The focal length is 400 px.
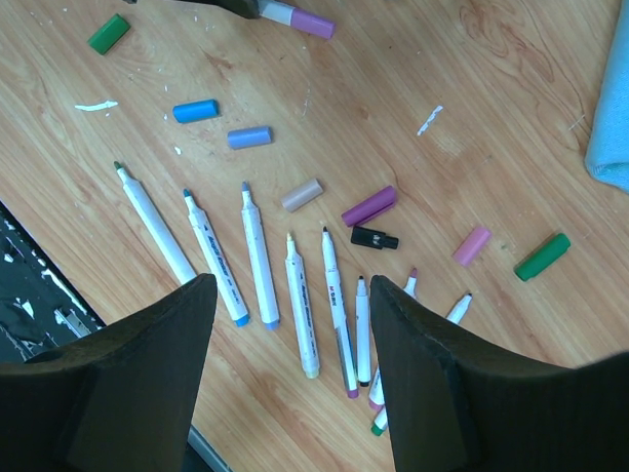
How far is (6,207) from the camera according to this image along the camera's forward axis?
1.022 ft

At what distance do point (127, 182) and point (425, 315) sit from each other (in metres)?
0.261

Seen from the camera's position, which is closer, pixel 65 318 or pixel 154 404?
pixel 154 404

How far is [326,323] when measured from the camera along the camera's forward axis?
12.13 inches

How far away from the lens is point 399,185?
294 millimetres

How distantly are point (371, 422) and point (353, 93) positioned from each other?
0.252m

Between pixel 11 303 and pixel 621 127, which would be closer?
pixel 621 127

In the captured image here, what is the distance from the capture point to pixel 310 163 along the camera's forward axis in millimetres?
296

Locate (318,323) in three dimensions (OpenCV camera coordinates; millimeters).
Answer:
(3, 68, 308)

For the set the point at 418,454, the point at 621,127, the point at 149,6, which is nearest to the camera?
the point at 418,454

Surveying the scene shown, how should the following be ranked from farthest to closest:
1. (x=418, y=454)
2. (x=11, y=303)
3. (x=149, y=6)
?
(x=11, y=303)
(x=149, y=6)
(x=418, y=454)

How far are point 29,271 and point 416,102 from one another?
0.330 metres

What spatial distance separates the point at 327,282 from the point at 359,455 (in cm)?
14.5

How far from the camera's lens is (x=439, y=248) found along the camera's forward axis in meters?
0.298

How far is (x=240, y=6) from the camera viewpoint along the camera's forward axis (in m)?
0.252

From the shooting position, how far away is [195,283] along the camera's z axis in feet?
0.431

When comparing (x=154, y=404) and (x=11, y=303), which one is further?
(x=11, y=303)

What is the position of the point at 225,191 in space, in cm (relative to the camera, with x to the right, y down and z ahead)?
(-6.7, -3.4, 30.1)

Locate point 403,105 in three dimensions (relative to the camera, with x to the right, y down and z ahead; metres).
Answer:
(0.064, -0.094, 0.288)

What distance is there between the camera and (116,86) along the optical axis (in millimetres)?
297

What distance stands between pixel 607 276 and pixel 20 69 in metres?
0.469

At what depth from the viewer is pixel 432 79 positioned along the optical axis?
0.285 meters

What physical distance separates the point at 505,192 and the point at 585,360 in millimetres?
142
